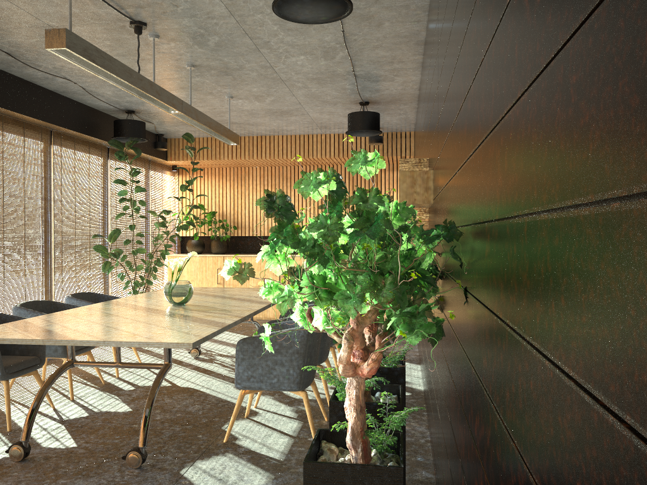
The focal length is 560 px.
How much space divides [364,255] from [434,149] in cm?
198

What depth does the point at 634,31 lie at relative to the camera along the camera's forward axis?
523mm

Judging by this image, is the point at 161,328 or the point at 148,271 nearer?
the point at 161,328

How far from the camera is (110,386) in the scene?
6.10 metres

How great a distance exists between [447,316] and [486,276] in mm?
1330

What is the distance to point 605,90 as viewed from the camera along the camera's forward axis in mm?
597

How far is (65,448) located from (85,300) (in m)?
2.52

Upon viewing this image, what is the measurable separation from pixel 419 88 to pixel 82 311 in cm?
469

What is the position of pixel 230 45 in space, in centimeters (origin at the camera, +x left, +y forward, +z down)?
(91, 547, -193)

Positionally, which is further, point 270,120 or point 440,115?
point 270,120

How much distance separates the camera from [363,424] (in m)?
1.95

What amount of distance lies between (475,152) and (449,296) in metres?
1.07

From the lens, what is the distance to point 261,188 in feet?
37.9

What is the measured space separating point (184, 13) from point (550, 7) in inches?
175

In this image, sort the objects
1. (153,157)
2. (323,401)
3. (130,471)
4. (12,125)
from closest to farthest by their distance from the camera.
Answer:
(130,471) → (323,401) → (12,125) → (153,157)

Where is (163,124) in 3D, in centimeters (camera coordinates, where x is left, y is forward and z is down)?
(264, 928, -196)

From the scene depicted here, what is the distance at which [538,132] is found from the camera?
896 millimetres

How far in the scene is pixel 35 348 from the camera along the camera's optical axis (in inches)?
207

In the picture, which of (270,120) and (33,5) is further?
(270,120)

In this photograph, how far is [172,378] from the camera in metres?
6.42

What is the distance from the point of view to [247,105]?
7.96 metres

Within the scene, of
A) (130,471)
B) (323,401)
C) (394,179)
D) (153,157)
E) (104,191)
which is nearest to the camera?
(130,471)

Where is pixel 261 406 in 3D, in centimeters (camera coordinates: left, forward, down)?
(59, 536, 157)
